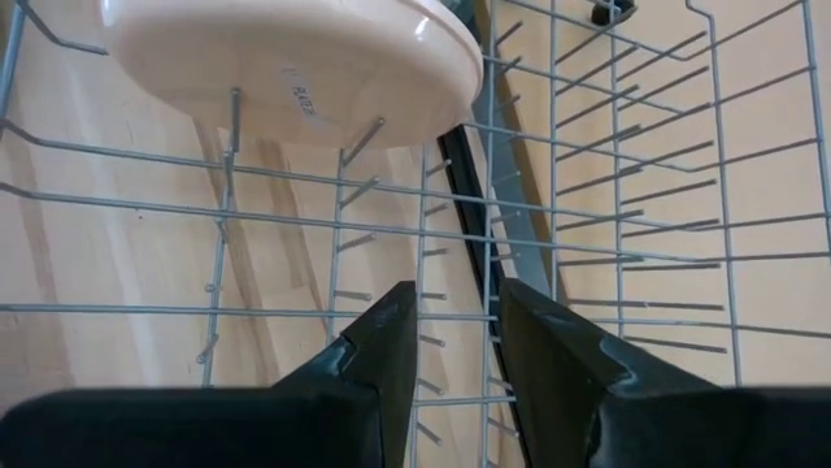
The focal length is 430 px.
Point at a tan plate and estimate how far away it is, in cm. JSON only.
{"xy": [292, 65], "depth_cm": 17.2}
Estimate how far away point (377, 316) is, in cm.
8.3
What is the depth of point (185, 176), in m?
0.316
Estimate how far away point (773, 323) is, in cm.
52.2
